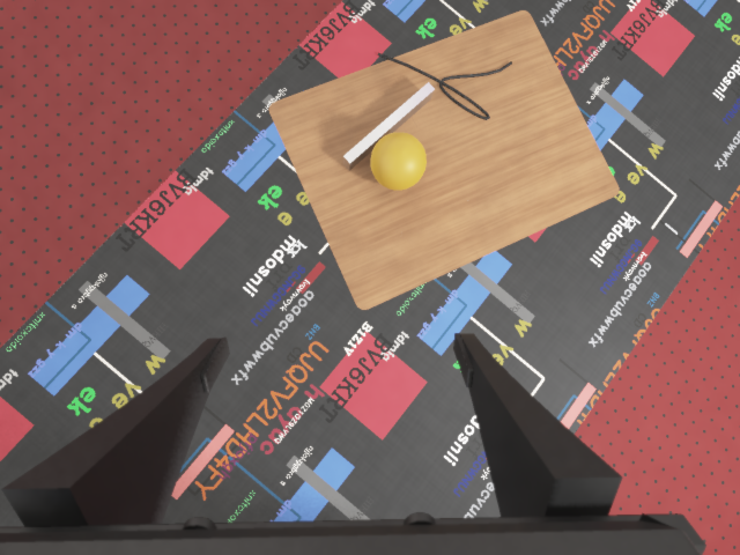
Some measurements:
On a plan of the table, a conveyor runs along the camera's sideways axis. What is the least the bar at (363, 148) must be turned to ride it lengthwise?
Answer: About 44 degrees
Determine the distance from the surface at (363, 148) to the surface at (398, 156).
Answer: About 6 centimetres
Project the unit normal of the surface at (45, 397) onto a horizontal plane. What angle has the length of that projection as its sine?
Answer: About 0 degrees
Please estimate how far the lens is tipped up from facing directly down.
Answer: About 8 degrees
